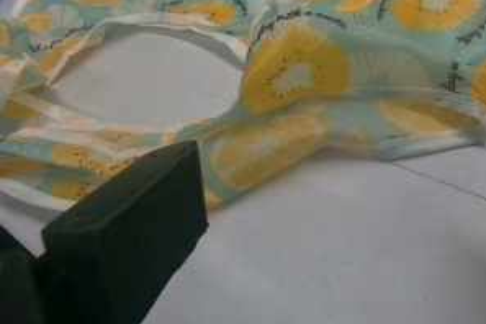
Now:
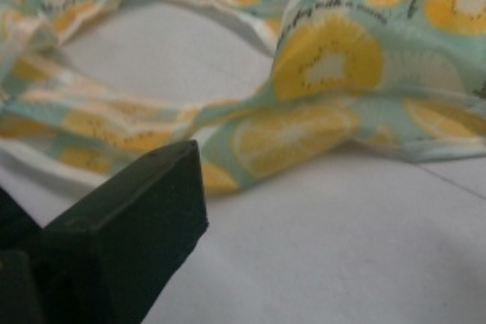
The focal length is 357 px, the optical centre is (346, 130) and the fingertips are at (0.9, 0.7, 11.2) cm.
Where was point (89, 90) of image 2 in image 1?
[77, 123]
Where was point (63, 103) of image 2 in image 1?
[49, 138]
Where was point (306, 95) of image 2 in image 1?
[280, 106]
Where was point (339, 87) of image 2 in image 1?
[311, 94]
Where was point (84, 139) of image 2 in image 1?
[72, 171]
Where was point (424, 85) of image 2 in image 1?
[392, 84]
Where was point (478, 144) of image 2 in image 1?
[451, 136]
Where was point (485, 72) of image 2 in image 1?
[448, 65]
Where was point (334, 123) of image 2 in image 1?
[306, 130]
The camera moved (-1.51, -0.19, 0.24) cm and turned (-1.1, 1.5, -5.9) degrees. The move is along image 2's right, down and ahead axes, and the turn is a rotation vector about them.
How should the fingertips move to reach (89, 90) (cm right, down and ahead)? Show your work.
Same point in image 1: (77, 123)
Lens distortion: small
With the camera's turn undone = (77, 123) rotated by (1.1, -1.5, 5.9) degrees = (64, 87)
Parallax in x = 64 − 89 = -25 px
Pixels from centre = 64 − 346 = -282 px
Depth = (focal length × move right − pixels from centre × move ahead) ÷ parallax = (357 × (-1.51) − (-282) × 0.24) ÷ (-25) = (-539.07 − (-67.68)) ÷ (-25) = -471.39 ÷ (-25) = 18.9 cm
Right of the camera ≈ -13.8 cm
Down from the camera ≈ -2.1 cm
From the fingertips = (right, down, depth) − fingertips = (-13.8, -2.1, 18.9) − (0.9, 0.7, 11.2) = (-14.7, -2.8, 7.7) cm
Would closing now pinch that exact spot? no
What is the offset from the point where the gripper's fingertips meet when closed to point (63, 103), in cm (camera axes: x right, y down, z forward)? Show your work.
Same point in image 1: (49, 138)
Lens distortion: small
With the camera's turn undone = (49, 138) rotated by (1.1, -1.5, 5.9) degrees = (34, 99)
Parallax in x = 34 − 63 = -29 px
Pixels from centre = 34 − 346 = -312 px
Depth = (focal length × move right − pixels from centre × move ahead) ÷ parallax = (357 × (-1.51) − (-312) × 0.24) ÷ (-29) = (-539.07 − (-74.88)) ÷ (-29) = -464.19 ÷ (-29) = 16.0 cm
Right of the camera = (x − centre x) × depth ÷ focal length = (63 − 346) × 16.0 ÷ 357 = -12.7 cm
Down from the camera = (y − centre y) × depth ÷ focal length = (103 − 130) × 16.0 ÷ 357 = -1.2 cm
From the fingertips = (right, down, depth) − fingertips = (-12.7, -1.2, 16.0) − (0.9, 0.7, 11.2) = (-13.6, -1.9, 4.8) cm
Would closing now pinch that exact spot? no
